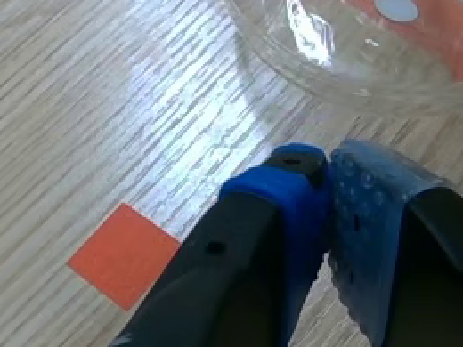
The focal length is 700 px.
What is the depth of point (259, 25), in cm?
19.3
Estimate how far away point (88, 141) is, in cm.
18.1
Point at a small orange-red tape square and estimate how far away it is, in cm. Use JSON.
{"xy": [127, 255], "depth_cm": 16.6}
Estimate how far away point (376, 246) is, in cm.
10.8
